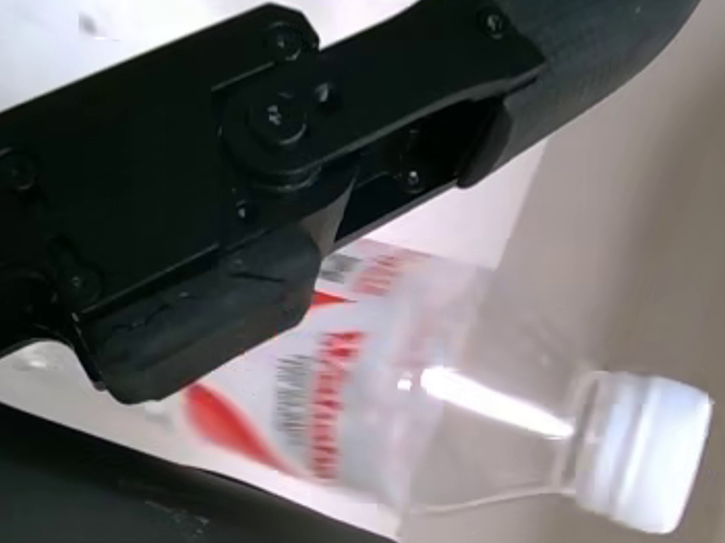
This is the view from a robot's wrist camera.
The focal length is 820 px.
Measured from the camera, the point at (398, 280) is 17.4 cm away.
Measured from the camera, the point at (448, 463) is 17.0 cm away.
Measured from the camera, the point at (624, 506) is 16.2 cm away.
